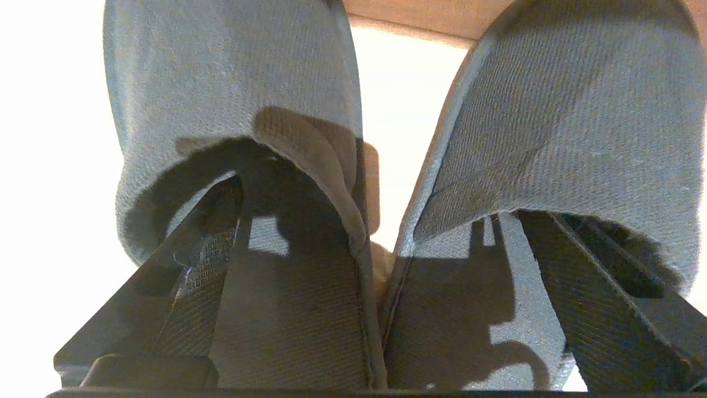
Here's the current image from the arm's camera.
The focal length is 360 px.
- Give the depth of the spot at pixel [406, 277] relative to the camera. No need to be exact.
- 145 mm.
- For the log: distance between the spot at pixel [99, 33] and the spot at pixel [108, 221]? No need to be exact.
- 83 mm.
- Depth reading at the spot at pixel [115, 109]? No need to be exact.
- 149 mm.
- How far does the spot at pixel [108, 221] lie from the point of view of this shot? No need to be exact.
- 146 mm.
